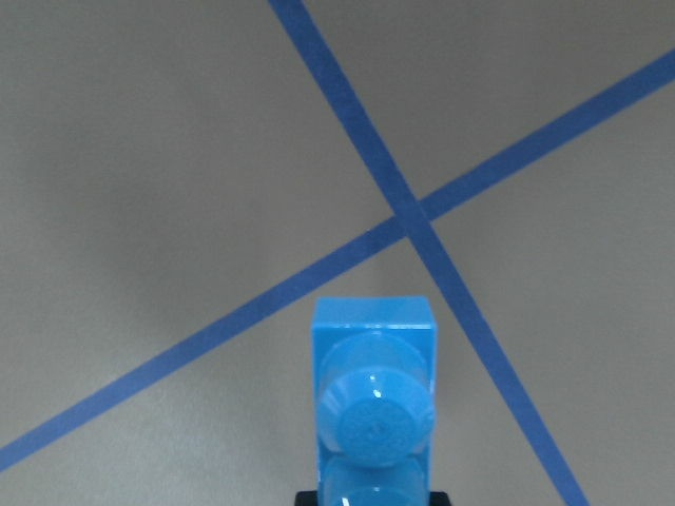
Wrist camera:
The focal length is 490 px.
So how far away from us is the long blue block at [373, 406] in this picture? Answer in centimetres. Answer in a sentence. Along the camera's viewing axis, the long blue block at [373, 406] is 12.1 cm out.
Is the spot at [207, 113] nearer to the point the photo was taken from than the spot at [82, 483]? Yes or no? Yes
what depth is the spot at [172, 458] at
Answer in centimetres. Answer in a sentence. The spot at [172, 458] appears at a camera distance of 22.9 cm.
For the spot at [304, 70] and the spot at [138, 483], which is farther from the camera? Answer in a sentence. Between the spot at [304, 70] and the spot at [138, 483], the object deeper in the scene is the spot at [138, 483].
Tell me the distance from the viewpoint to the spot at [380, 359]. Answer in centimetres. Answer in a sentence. The spot at [380, 359] appears at a camera distance of 12.7 cm.
